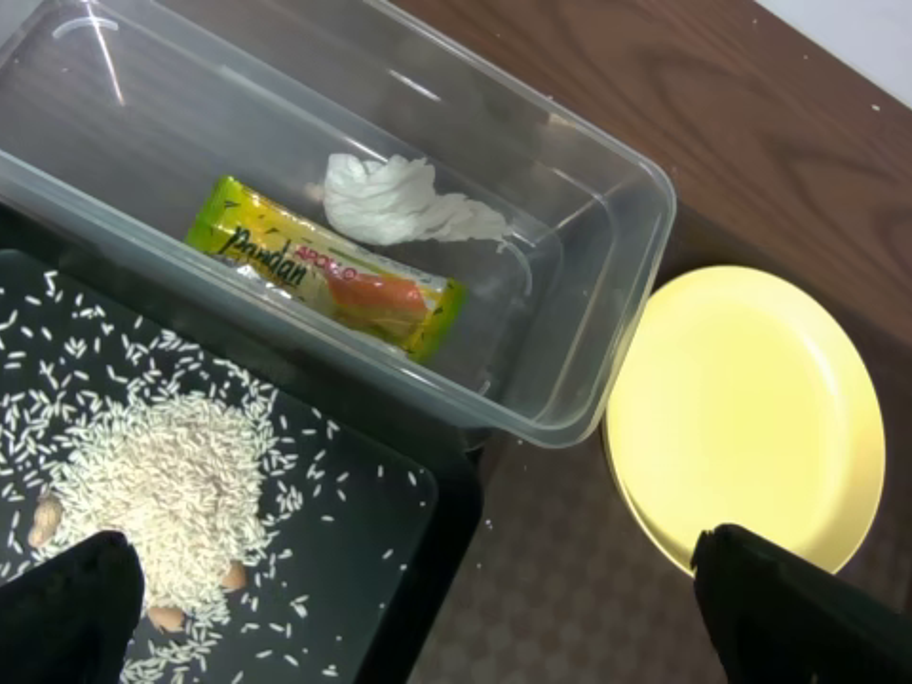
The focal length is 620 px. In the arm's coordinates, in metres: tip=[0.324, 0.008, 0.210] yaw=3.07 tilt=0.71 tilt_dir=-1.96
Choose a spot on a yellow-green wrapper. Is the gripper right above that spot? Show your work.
Yellow-green wrapper: pixel (390, 301)
Going straight down, the gripper lands at: (295, 501)
Gap right in the image ≈ 0.041 m
Gap up in the image ≈ 0.098 m
Image right, in the arm's axes = (cos(yaw), sin(yaw)) = (cos(3.07), sin(3.07)) = (-0.997, 0.072)
Image up, in the arm's axes = (-sin(yaw), cos(yaw)) = (-0.072, -0.997)
Move = gap right × image right + gap up × image up = 0.041 × (-0.997, 0.072) + 0.098 × (-0.072, -0.997) = (-0.048, -0.095) m
Target = tip + move = (0.324, 0.008) + (-0.048, -0.095) = (0.276, -0.087) m
Length of the move = √((-0.048)² + (-0.095)²) = 0.106 m
Lined up (within 0.02 m)? 0.106 ≥ 0.02, so no
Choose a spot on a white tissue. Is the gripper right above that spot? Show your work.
White tissue: pixel (384, 208)
Going straight down, the gripper lands at: (295, 501)
Gap right in the image ≈ 0.034 m
Gap up in the image ≈ 0.142 m
Image right, in the arm's axes = (cos(yaw), sin(yaw)) = (cos(3.07), sin(3.07)) = (-0.997, 0.072)
Image up, in the arm's axes = (-sin(yaw), cos(yaw)) = (-0.072, -0.997)
Move = gap right × image right + gap up × image up = 0.034 × (-0.997, 0.072) + 0.142 × (-0.072, -0.997) = (-0.044, -0.139) m
Target = tip + move = (0.324, 0.008) + (-0.044, -0.139) = (0.280, -0.131) m
Length of the move = √((-0.044)² + (-0.139)²) = 0.146 m
Lined up (within 0.02 m)? 0.146 ≥ 0.02, so no
